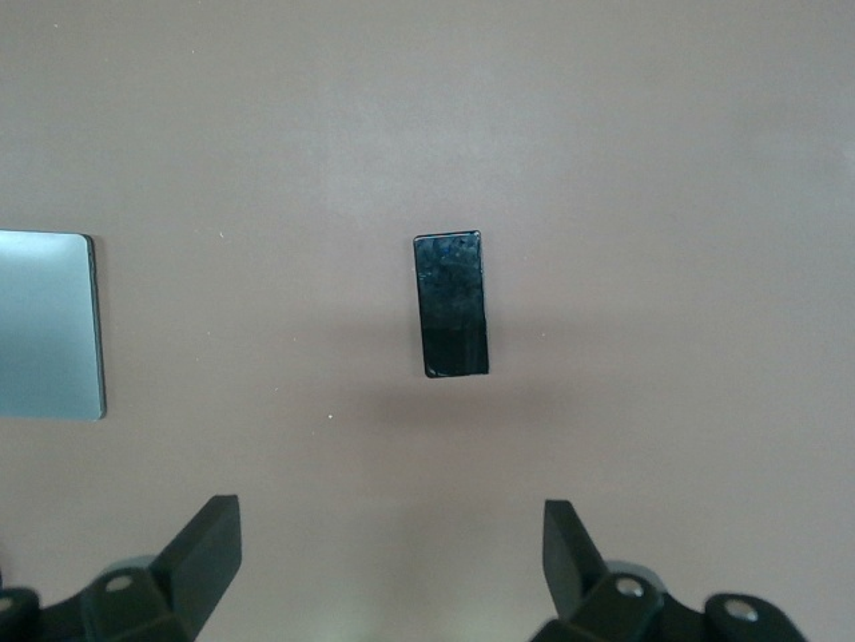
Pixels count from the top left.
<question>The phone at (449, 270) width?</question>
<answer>~6.9 cm</answer>
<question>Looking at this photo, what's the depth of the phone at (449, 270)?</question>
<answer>~55.6 cm</answer>
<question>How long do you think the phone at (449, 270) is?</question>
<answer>~15.7 cm</answer>
